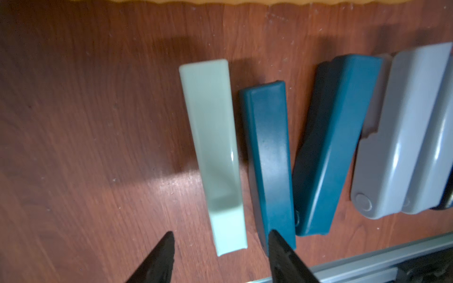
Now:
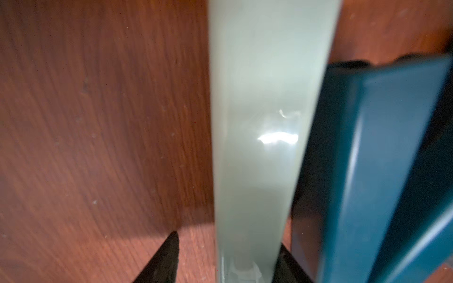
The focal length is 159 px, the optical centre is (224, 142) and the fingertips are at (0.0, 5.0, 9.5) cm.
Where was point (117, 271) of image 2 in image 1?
[125, 240]
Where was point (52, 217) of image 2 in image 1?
[84, 193]
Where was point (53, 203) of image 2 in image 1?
[86, 182]
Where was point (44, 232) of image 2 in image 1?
[76, 205]
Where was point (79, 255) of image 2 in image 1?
[99, 224]
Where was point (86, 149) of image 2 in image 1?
[112, 142]
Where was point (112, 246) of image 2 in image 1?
[124, 216]
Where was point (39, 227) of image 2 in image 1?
[73, 201]
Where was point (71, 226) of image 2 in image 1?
[96, 200]
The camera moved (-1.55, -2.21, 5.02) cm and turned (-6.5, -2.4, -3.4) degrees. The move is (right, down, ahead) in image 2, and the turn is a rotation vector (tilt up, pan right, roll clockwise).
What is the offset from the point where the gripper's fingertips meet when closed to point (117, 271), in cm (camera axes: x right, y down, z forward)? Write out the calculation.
In image 1: (125, 240)
Lens distortion: small
With the camera's turn undone = (125, 240) rotated by (6.5, 2.4, 3.4) degrees = (135, 209)
Parallax in y = 209 - 271 = -62 px
Pixels from centre = 209 - 142 = 67 px
Depth = (focal length * move down - pixels from centre * move ahead) / parallax = (159 * (-2.21) - 67 * 5.02) / (-62) = (-351.39 - 336.34) / (-62) = -687.73 / (-62) = 11.1 cm
Right of the camera ≈ -7.5 cm
Down from the camera ≈ 8.5 cm
Offset = (right, down, depth) - fingertips = (-7.5, 8.5, 11.1) - (0.0, 5.0, 9.5) = (-7.5, 3.5, 1.6) cm
Between the fingers? no
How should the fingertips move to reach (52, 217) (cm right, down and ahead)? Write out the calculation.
In image 1: (84, 193)
Lens distortion: small
With the camera's turn undone = (84, 193) rotated by (6.5, 2.4, 3.4) degrees = (97, 165)
Parallax in y = 165 - 217 = -52 px
Pixels from centre = 165 - 142 = 23 px
Depth = (focal length * move down - pixels from centre * move ahead) / parallax = (159 * (-2.21) - 23 * 5.02) / (-52) = (-351.39 - 115.46) / (-52) = -466.85 / (-52) = 9.0 cm
Right of the camera ≈ -9.7 cm
Down from the camera ≈ 4.0 cm
Offset = (right, down, depth) - fingertips = (-9.7, 4.0, 9.0) - (0.0, 5.0, 9.5) = (-9.7, -1.0, -0.5) cm
Between the fingers? no
